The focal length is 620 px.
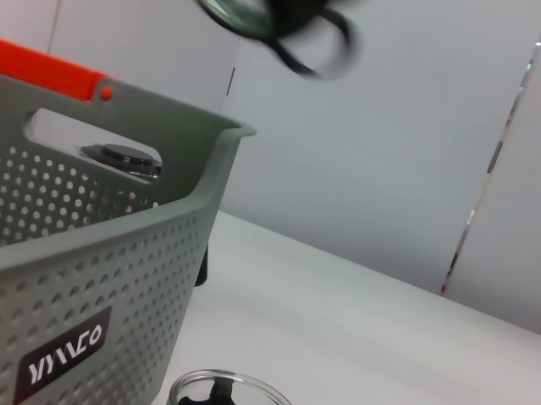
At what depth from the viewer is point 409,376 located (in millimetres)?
569

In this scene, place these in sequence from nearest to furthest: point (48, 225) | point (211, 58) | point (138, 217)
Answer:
point (138, 217)
point (48, 225)
point (211, 58)

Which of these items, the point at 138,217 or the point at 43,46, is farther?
the point at 43,46

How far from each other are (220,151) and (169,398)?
0.454 feet

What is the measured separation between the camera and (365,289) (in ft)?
2.536

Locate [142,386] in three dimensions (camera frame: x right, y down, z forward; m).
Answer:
(-0.073, 0.105, 0.360)

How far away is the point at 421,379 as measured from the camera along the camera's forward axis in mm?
569

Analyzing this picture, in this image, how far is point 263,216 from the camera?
37.82 inches

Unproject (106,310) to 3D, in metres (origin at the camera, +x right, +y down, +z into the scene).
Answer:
(-0.072, 0.047, 0.273)

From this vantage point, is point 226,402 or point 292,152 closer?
point 226,402

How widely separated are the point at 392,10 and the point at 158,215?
0.685 metres

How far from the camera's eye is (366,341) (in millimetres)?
617

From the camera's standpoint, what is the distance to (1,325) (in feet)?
0.685

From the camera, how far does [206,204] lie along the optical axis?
0.338m

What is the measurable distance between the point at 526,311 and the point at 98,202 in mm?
657

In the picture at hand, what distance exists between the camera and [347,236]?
0.929 metres

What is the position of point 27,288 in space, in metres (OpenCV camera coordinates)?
(-0.083, 0.029, 0.214)

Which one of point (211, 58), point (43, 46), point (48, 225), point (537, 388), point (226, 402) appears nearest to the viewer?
point (226, 402)

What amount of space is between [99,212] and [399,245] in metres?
0.557

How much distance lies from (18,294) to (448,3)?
30.54 inches

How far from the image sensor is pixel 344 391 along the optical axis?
50.6 centimetres

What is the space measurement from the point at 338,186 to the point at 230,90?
0.219 m

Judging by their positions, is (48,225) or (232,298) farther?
(232,298)
